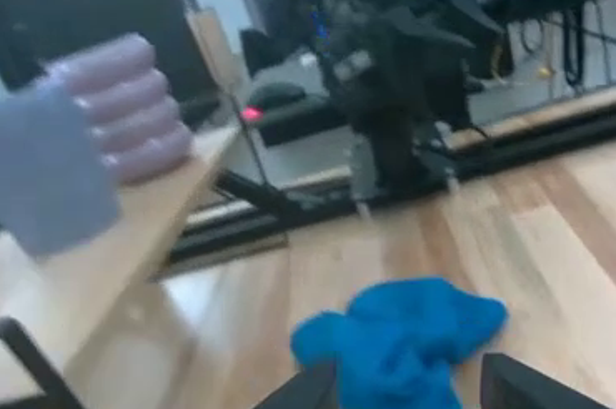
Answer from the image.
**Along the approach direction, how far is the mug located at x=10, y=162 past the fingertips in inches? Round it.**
10 inches from the fingertips.

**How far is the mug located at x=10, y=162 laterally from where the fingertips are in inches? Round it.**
Roughly 9 inches left.

